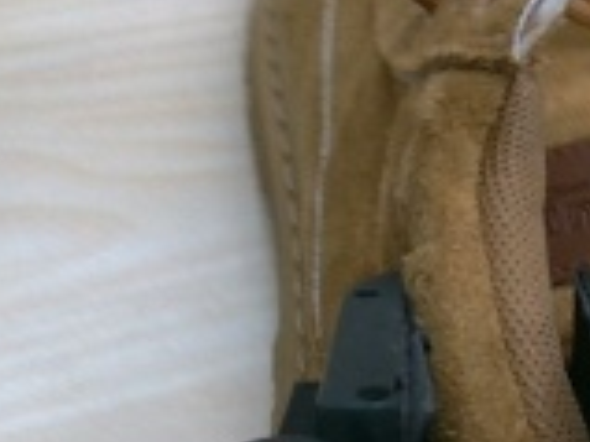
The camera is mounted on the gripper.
depth of pixel column 72, row 258:
0.236 meters
pixel column 24, row 235 to pixel column 532, row 280 straight line:
0.176 meters
estimated depth of pixel column 109, row 102:
0.255 meters
camera depth of pixel column 532, row 280:
0.094 meters
camera depth of pixel column 558, row 429:
0.086 meters
